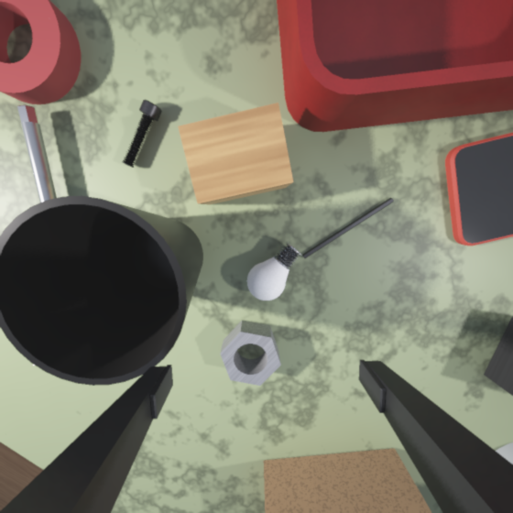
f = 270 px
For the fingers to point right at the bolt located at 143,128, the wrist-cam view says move up.
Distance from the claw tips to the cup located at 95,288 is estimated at 11.3 cm.
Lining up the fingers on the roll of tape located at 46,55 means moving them 12.7 cm to the left and 15.4 cm up.
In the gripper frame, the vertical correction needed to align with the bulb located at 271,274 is 2.2 cm up.
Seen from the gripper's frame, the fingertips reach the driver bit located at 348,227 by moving 6.3 cm to the right, 5.2 cm up and 9.5 cm forward.
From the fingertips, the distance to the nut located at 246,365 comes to 10.6 cm.
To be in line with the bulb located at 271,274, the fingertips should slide 0.7 cm to the right.
